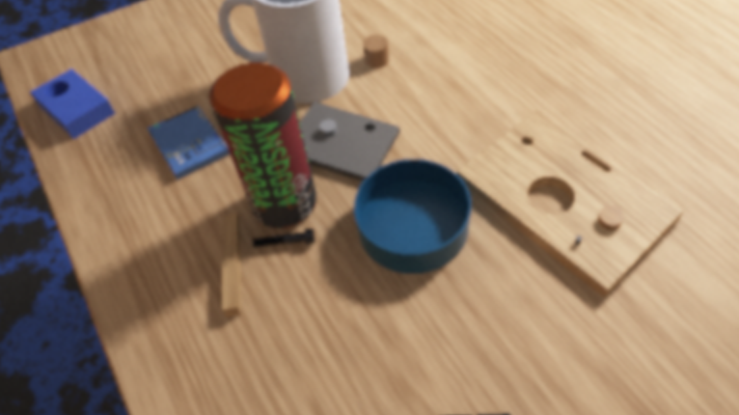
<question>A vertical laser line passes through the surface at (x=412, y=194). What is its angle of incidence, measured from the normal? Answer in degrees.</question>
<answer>0</answer>
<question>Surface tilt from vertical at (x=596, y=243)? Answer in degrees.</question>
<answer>90</answer>
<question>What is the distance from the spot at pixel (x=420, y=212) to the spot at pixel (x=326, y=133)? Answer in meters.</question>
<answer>0.11</answer>
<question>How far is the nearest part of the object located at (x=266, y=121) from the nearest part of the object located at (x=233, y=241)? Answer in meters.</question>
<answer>0.01</answer>
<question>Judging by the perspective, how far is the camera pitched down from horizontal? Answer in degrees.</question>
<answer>54</answer>
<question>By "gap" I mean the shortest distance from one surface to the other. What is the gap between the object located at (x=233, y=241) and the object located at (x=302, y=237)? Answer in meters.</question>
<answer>0.01</answer>
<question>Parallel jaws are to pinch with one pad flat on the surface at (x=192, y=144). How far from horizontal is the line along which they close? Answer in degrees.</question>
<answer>90</answer>
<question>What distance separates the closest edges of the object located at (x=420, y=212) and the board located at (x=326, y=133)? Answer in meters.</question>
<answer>0.01</answer>
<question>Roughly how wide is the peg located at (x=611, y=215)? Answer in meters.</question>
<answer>0.02</answer>
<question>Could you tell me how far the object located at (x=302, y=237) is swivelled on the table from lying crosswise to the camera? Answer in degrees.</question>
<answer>4</answer>
